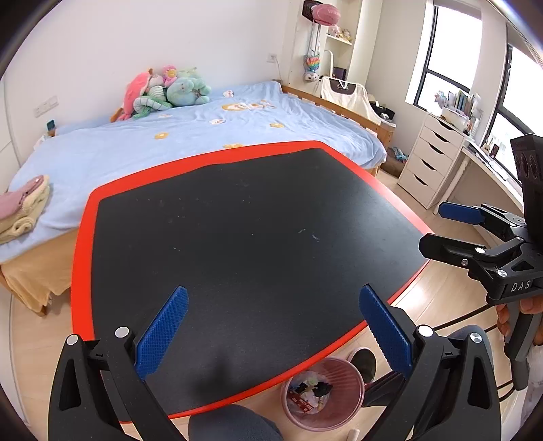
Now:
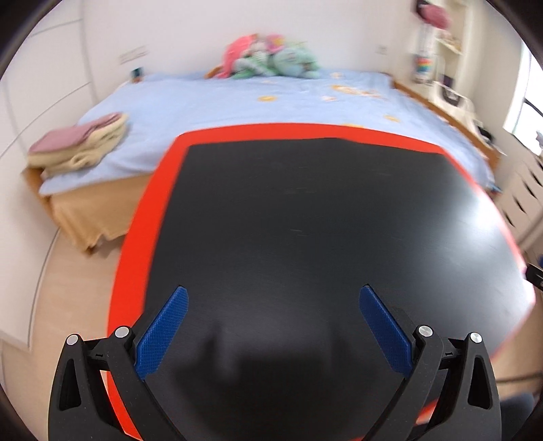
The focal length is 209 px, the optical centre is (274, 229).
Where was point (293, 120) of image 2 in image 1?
[181, 153]
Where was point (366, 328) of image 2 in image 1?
[232, 303]
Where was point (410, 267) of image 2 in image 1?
[266, 253]
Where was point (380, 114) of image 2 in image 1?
[265, 124]
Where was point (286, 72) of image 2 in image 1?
[180, 102]
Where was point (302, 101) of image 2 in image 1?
[192, 130]
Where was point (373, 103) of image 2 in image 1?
[260, 114]
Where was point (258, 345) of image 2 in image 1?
hidden
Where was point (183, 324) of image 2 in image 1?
[118, 326]
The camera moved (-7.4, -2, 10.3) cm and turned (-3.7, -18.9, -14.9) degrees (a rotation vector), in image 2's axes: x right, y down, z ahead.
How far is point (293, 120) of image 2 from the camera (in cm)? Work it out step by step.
In image 1: (181, 153)
Lens distortion: too large to triangulate
Depth by eye: about 55.8 cm
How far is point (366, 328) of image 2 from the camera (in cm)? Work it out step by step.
In image 1: (232, 303)
Lens distortion: too large to triangulate
Depth by eye: about 16.4 cm
